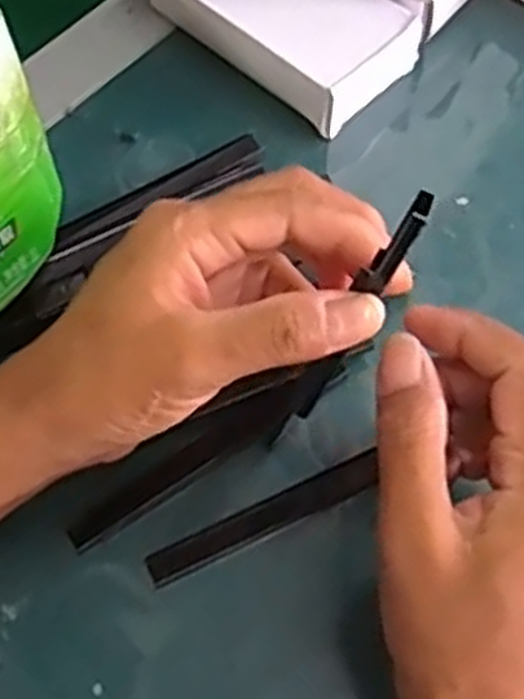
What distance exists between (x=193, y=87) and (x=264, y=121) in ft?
0.136

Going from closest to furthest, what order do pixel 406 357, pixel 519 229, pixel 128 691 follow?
pixel 406 357 < pixel 128 691 < pixel 519 229

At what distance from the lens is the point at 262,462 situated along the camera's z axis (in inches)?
14.13

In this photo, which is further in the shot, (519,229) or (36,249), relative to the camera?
(519,229)

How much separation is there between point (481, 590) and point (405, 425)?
0.047 m

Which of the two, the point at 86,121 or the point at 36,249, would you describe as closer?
the point at 36,249

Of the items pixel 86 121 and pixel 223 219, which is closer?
pixel 223 219

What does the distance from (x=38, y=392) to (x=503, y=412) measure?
13.5 cm

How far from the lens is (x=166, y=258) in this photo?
0.921 ft

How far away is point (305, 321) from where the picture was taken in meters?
0.270

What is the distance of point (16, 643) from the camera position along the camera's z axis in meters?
0.335

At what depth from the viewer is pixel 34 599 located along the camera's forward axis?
0.340m

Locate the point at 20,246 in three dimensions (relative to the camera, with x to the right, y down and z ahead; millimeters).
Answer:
(-86, -37, 334)

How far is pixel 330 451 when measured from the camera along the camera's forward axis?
35.7 cm

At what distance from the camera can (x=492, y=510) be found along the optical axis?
0.881 feet

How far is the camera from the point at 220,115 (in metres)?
0.432

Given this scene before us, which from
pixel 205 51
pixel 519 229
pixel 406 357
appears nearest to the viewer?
pixel 406 357

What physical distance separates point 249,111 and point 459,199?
0.104m

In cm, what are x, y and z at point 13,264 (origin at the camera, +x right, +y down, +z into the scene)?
(-8.9, -3.0, 33.5)

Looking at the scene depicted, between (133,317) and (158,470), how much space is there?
0.098 metres

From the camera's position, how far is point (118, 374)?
27.5cm

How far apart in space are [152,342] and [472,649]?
11.9cm

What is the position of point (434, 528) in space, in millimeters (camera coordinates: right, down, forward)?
(46, 48, 266)
